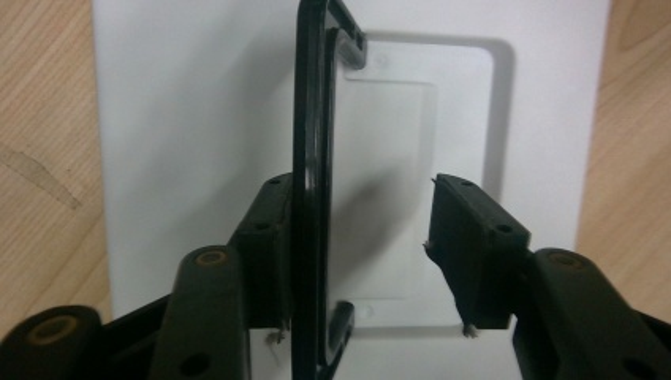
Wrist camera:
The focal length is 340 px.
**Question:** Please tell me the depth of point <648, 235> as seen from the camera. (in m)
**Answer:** approx. 0.161m

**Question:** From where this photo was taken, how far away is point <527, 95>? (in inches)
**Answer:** approx. 5.0in

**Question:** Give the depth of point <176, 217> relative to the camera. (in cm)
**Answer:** approx. 13.1cm

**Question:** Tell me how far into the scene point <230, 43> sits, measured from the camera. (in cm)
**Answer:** approx. 12.3cm

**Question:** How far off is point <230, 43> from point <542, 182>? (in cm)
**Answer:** approx. 12.9cm

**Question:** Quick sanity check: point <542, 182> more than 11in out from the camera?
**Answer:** no

